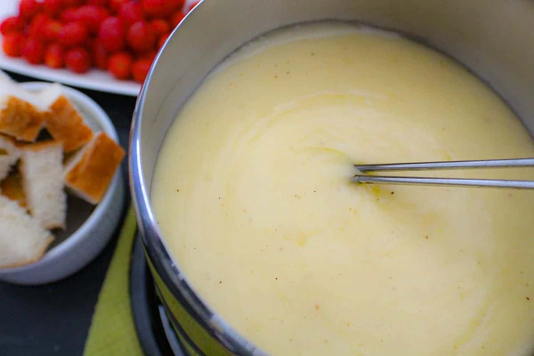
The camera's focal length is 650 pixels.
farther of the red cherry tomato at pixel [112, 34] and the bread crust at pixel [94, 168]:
the red cherry tomato
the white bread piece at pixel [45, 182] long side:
4.4 centimeters
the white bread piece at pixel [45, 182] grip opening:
2.0 centimeters
